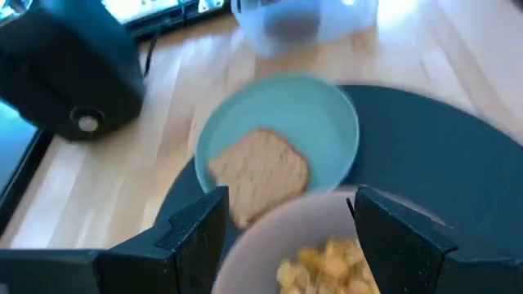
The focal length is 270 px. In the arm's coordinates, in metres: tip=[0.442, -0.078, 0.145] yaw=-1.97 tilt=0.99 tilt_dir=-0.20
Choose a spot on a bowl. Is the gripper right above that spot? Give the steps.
Bowl: at (327, 246)
Spot straight below the gripper: (323, 260)
Gap right in the picture ≈ 0.005 m
Gap up in the picture ≈ 0.011 m
Picture right, in the arm's axes = (cos(yaw), sin(yaw)) = (cos(-1.97), sin(-1.97)) = (-0.389, -0.921)
Picture up, in the arm's axes = (-sin(yaw), cos(yaw)) = (0.921, -0.389)
Move = gap right * picture right + gap up * picture up = 0.005 * (-0.389, -0.921) + 0.011 * (0.921, -0.389) = (0.008, -0.009) m
Target = tip + move = (0.442, -0.078) + (0.008, -0.009) = (0.450, -0.087) m
Length of the move = sqrt(0.008^2 + (-0.009)^2) = 0.012 m
Lined up (within 0.02 m)? 0.012 < 0.02, so yes
